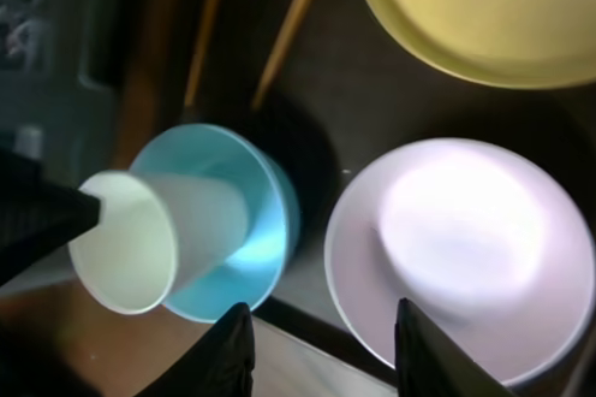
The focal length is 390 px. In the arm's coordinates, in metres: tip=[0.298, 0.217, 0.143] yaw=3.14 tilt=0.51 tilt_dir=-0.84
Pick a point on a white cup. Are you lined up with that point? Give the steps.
White cup: pixel (171, 229)
Spot straight below the gripper: (403, 240)
Gap right in the picture: about -0.099 m
Gap up in the picture: about 0.011 m
Picture right, in the arm's axes = (cos(yaw), sin(yaw)) = (cos(3.14), sin(3.14)) = (-1.000, 0.002)
Picture up, in the arm's axes = (-sin(yaw), cos(yaw)) = (-0.002, -1.000)
Move = gap right * picture right + gap up * picture up = -0.099 * (-1.000, 0.002) + 0.011 * (-0.002, -1.000) = (0.099, -0.011) m
Target = tip + move = (0.298, 0.217) + (0.099, -0.011) = (0.397, 0.206) m
Length of the move = sqrt(0.099^2 + (-0.011)^2) = 0.100 m
Lined up (within 0.02 m)? 0.100 >= 0.02, so no
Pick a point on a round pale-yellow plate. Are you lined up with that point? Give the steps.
Round pale-yellow plate: pixel (510, 31)
Spot straight below the gripper: (403, 240)
Gap right in the picture: about 0.053 m
Gap up in the picture: about 0.113 m
Picture right, in the arm's axes = (cos(yaw), sin(yaw)) = (cos(3.14), sin(3.14)) = (-1.000, 0.002)
Picture up, in the arm's axes = (-sin(yaw), cos(yaw)) = (-0.002, -1.000)
Move = gap right * picture right + gap up * picture up = 0.053 * (-1.000, 0.002) + 0.113 * (-0.002, -1.000) = (-0.053, -0.113) m
Target = tip + move = (0.298, 0.217) + (-0.053, -0.113) = (0.245, 0.104) m
Length of the move = sqrt((-0.053)^2 + (-0.113)^2) = 0.125 m
Lined up (within 0.02 m)? 0.125 >= 0.02, so no
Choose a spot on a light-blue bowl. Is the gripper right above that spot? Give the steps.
Light-blue bowl: pixel (197, 149)
Spot straight below the gripper: (403, 240)
Gap right in the picture: about -0.130 m
Gap up in the picture: about 0.053 m
Picture right, in the arm's axes = (cos(yaw), sin(yaw)) = (cos(3.14), sin(3.14)) = (-1.000, 0.002)
Picture up, in the arm's axes = (-sin(yaw), cos(yaw)) = (-0.002, -1.000)
Move = gap right * picture right + gap up * picture up = -0.130 * (-1.000, 0.002) + 0.053 * (-0.002, -1.000) = (0.130, -0.053) m
Target = tip + move = (0.298, 0.217) + (0.130, -0.053) = (0.428, 0.164) m
Length of the move = sqrt(0.130^2 + (-0.053)^2) = 0.140 m
Lined up (within 0.02 m)? 0.140 >= 0.02, so no
